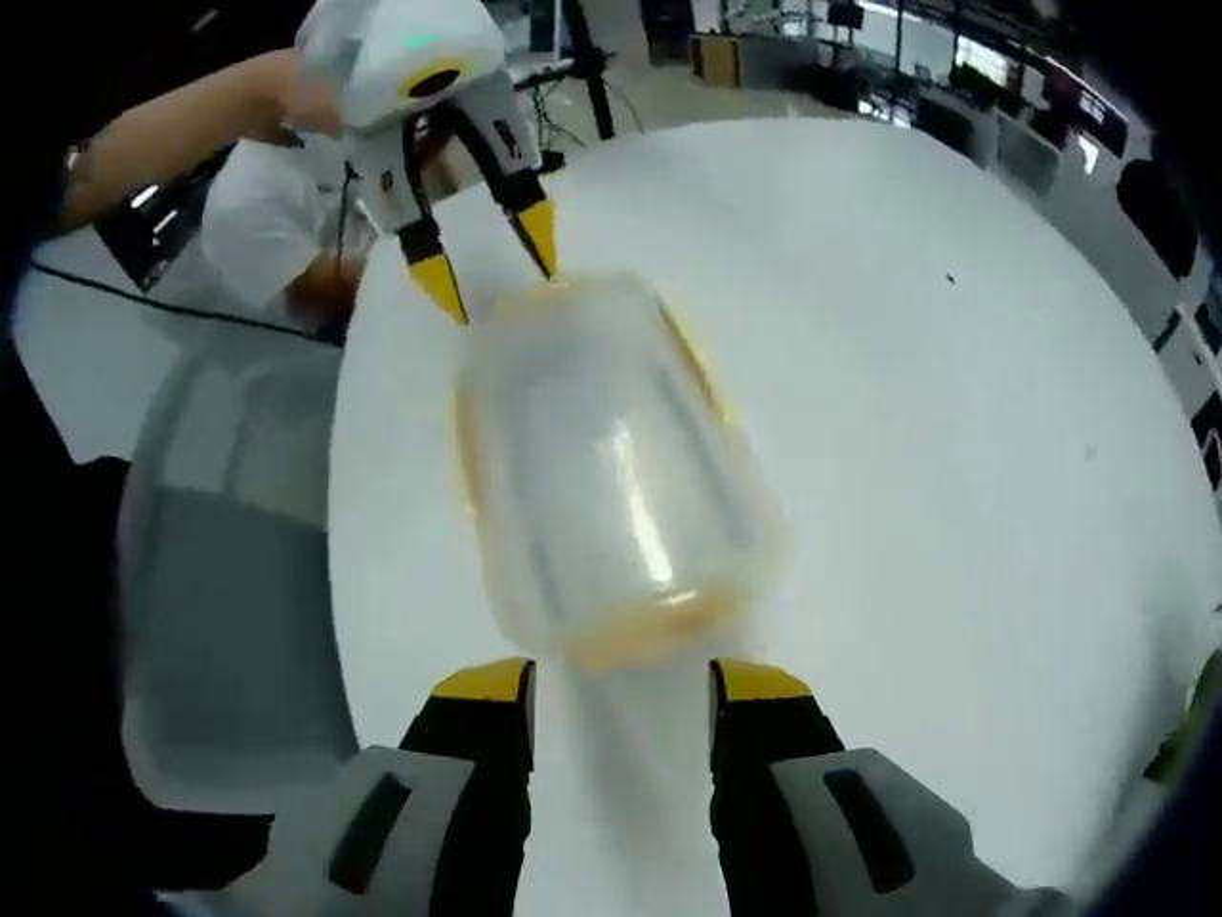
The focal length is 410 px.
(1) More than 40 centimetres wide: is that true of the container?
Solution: No
